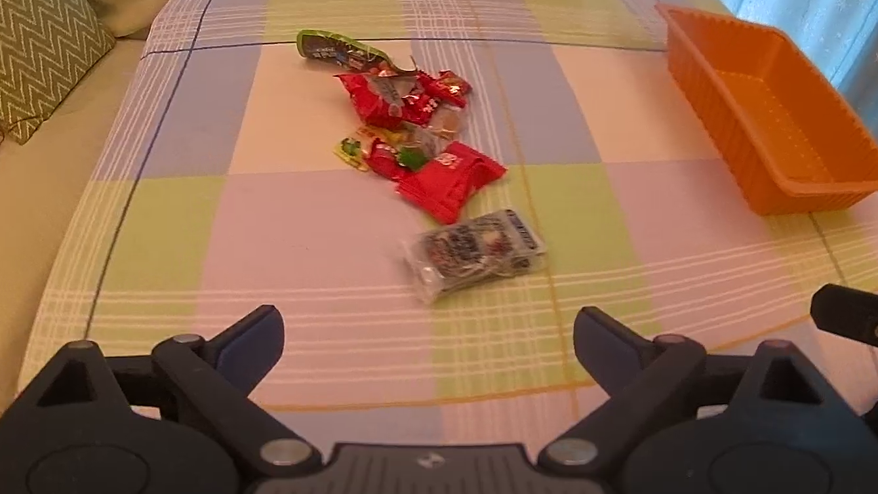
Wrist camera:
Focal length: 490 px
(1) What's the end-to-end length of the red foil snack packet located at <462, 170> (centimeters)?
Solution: ~5.7 centimeters.
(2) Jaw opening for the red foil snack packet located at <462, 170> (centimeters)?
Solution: ~3.7 centimeters.
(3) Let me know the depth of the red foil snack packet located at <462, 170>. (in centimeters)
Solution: ~33.6 centimeters.
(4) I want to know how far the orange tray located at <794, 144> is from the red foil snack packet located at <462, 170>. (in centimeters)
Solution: ~40.2 centimeters.
